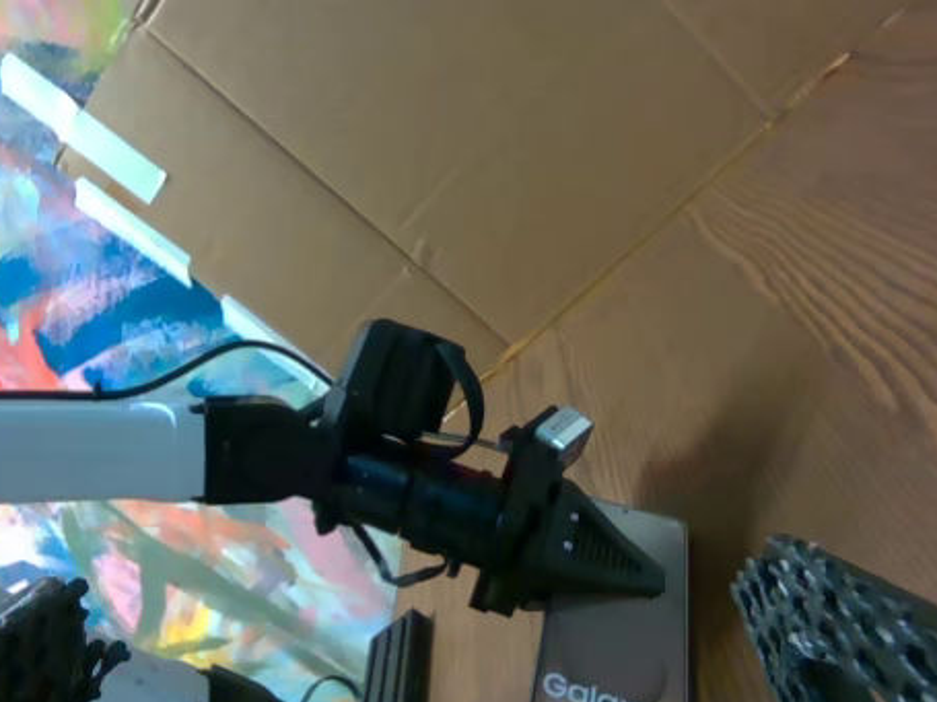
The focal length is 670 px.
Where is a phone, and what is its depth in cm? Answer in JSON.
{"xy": [610, 696], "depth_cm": 34.0}
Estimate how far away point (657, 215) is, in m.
0.746
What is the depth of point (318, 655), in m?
1.186
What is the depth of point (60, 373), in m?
0.980
